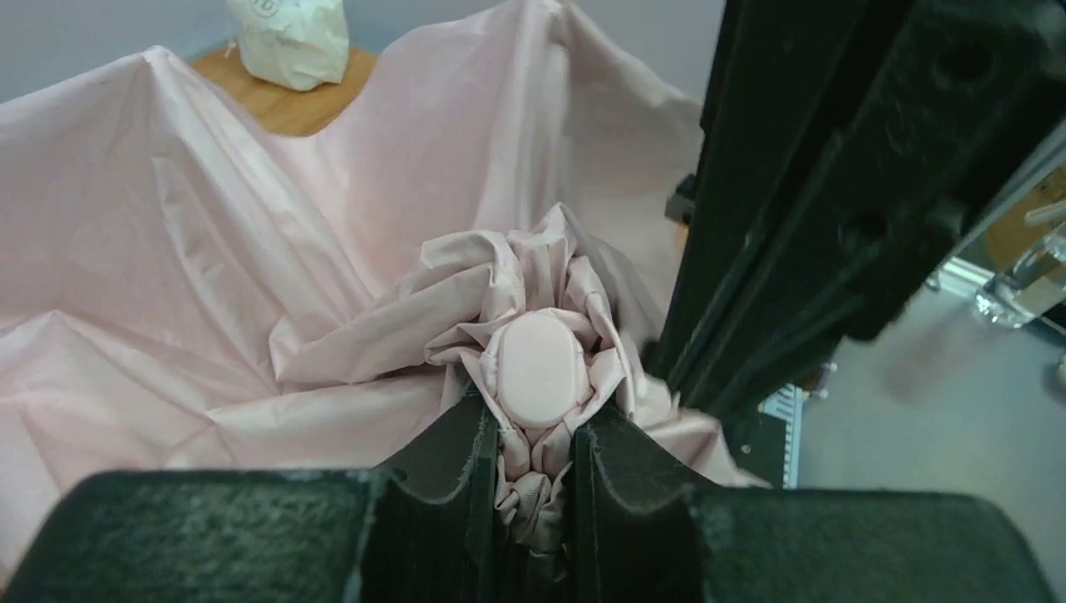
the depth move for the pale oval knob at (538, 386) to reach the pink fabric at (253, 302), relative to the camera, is farther
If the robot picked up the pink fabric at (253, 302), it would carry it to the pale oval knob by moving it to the right in the frame.
